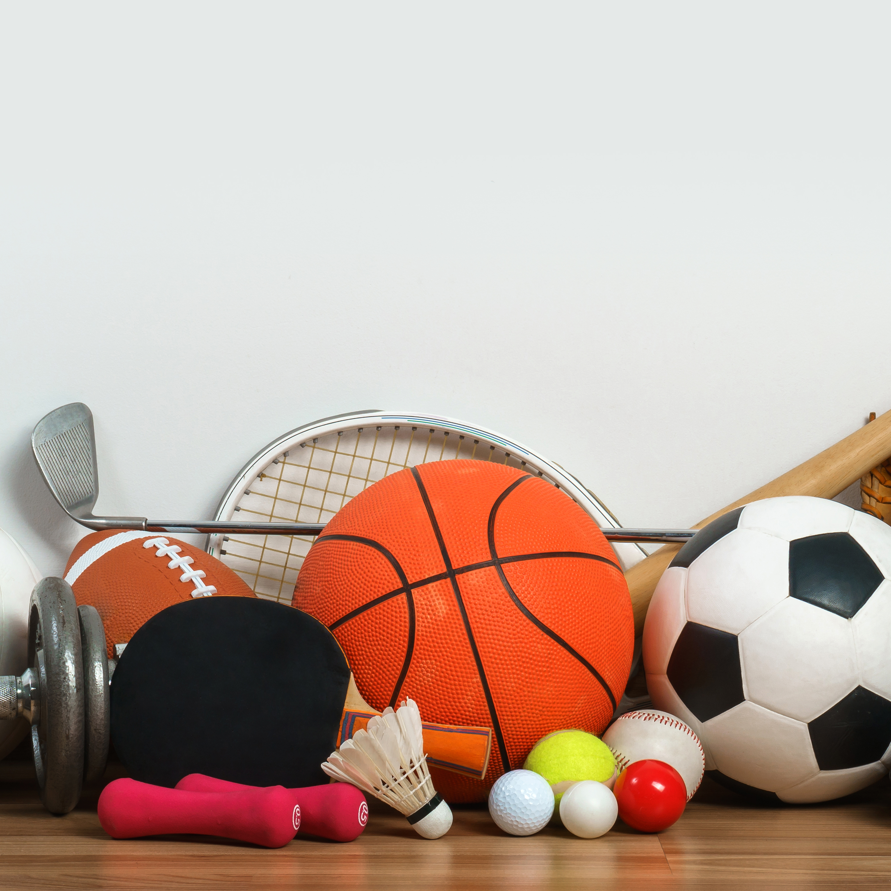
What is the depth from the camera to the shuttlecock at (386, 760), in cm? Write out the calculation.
Edges: (332, 753), (449, 829)
Real span parallel to the image plane ≈ 9.1 cm
Span in pixels = √((449 - 332)² + (829 - 753)²) = 140 px
Focal length ≈ 1930 px
Depth = focal length × real span / span in pixels = 1930 × 9.1 / 140 = 125.5 cm
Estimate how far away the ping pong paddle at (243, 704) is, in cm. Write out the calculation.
Edges: (111, 682), (350, 682)
Real span parallel to the image plane ≈ 16.1 cm
Span in pixels = 350 - 111 = 239 px
Depth = focal length × real span / span in pixels = 1930 × 16.1 / 239 = 130.0 cm
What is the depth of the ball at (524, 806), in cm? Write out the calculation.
Edges: (521, 769), (521, 836)
Real span parallel to the image plane ≈ 4.4 cm
Span in pixels = 836 - 769 = 67 px
Depth = focal length × real span / span in pixels = 1930 × 4.4 / 67 = 126.7 cm
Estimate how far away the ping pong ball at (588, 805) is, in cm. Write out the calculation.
Edges: (559, 809), (617, 809)
Real span parallel to the image plane ≈ 3.8 cm
Span in pixels = 617 - 559 = 58 px
Depth = focal length × real span / span in pixels = 1930 × 3.8 / 58 = 126.4 cm
